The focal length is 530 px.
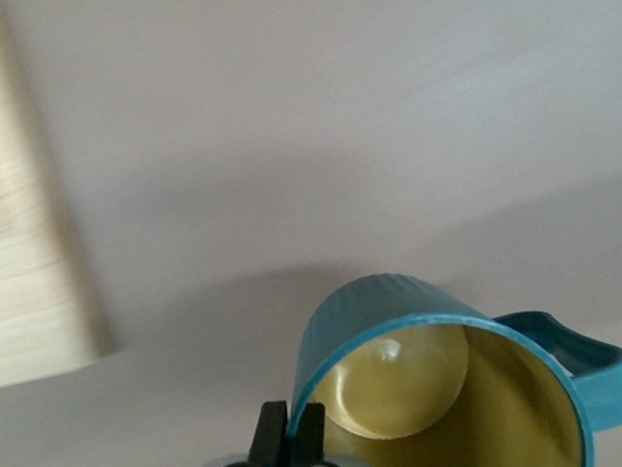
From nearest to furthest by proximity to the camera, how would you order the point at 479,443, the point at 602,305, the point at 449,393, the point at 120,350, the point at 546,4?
the point at 479,443 < the point at 449,393 < the point at 546,4 < the point at 602,305 < the point at 120,350

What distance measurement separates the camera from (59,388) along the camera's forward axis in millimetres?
331

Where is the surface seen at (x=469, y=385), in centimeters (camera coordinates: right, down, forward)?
(6.4, 6.2, 21.1)

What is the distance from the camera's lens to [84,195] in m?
0.310

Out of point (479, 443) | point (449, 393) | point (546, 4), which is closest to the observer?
point (479, 443)

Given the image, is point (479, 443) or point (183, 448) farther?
point (183, 448)

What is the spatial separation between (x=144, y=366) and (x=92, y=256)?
0.244ft

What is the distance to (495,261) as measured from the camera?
0.301m

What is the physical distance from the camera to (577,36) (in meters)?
0.278

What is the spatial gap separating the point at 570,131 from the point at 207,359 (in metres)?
0.248

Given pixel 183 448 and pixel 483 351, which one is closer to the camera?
pixel 483 351

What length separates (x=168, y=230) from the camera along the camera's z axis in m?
0.310

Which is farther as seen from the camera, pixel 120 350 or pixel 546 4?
pixel 120 350

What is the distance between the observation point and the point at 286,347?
12.48 inches

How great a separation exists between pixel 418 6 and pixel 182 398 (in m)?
0.266

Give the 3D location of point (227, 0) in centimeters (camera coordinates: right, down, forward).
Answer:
(-4.5, -12.6, 28.6)

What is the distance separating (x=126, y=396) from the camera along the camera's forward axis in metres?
0.331

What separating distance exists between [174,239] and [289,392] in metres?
0.115

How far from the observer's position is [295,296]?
1.024 feet

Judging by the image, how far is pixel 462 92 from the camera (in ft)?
0.940

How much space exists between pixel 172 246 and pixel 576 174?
233 millimetres

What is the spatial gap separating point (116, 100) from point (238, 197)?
87 mm

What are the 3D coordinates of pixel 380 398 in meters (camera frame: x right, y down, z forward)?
(0.029, 0.068, 0.216)
